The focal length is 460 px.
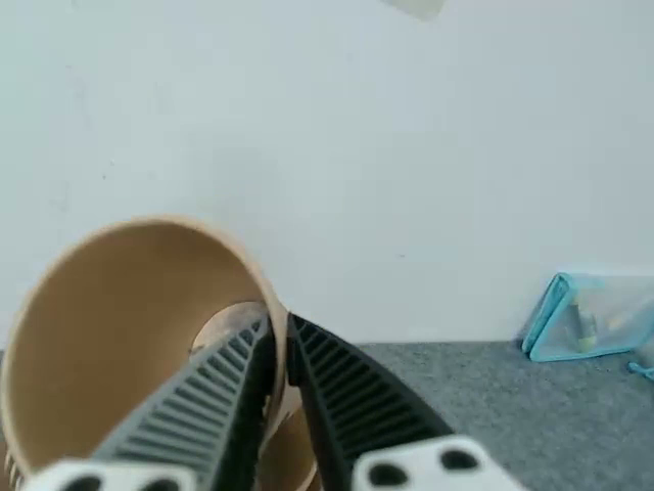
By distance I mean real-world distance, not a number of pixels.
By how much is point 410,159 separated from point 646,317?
1.470 feet

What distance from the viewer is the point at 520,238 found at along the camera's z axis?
48.8cm

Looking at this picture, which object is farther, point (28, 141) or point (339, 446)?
point (28, 141)

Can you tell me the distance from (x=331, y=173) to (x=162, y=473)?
0.329 m

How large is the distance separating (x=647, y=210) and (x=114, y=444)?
586mm

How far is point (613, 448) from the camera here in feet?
1.629

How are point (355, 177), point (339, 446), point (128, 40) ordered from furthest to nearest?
point (355, 177), point (128, 40), point (339, 446)

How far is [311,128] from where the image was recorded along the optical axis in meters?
0.355

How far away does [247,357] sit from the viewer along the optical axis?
0.104 m

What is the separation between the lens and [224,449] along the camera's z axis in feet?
0.262

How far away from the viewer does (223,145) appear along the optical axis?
0.347 meters

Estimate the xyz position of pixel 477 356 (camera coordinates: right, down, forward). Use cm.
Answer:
(17.9, 12.9, 54.5)

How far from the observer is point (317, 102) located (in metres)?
0.345

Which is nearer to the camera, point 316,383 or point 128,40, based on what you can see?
point 316,383

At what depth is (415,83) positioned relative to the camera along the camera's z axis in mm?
354

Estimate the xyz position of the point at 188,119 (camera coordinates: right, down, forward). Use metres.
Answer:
(-0.098, -0.091, 0.329)

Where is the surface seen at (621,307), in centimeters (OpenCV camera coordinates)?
(37.4, 7.6, 58.5)

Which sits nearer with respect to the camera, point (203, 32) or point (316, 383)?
point (316, 383)

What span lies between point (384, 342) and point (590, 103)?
31.4 centimetres

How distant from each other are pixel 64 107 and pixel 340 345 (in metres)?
0.288

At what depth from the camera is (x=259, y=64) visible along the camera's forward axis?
1.049ft

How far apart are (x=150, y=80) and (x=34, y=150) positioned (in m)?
0.095

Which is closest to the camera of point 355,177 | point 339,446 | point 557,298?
point 339,446
